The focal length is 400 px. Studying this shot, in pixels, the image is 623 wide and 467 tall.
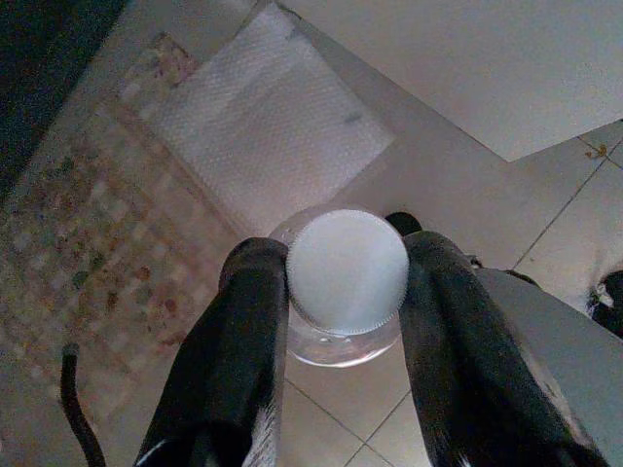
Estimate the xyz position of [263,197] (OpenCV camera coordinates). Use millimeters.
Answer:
(-80, -63, 634)

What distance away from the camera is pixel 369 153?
60.4 centimetres

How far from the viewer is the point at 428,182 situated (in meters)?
0.60

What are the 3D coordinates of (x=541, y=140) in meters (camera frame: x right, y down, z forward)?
(0.267, -0.112, 0.457)

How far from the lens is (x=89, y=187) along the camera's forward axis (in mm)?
687

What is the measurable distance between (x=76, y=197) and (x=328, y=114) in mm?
463

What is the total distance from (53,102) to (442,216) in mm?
668

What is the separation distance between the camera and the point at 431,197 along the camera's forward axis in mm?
598

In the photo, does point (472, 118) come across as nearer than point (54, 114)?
Yes

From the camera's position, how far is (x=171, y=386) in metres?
0.06

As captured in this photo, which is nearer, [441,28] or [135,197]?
[441,28]

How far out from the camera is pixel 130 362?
697mm

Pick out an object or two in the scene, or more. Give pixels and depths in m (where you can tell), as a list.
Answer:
- clear jar (344,283)
- patterned mat (88,244): 0.695 m

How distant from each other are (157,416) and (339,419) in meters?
0.65

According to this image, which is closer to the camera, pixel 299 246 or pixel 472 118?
pixel 299 246

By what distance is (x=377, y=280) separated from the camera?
0.281 feet

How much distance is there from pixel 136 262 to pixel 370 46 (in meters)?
0.51

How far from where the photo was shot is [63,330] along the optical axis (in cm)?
71.4
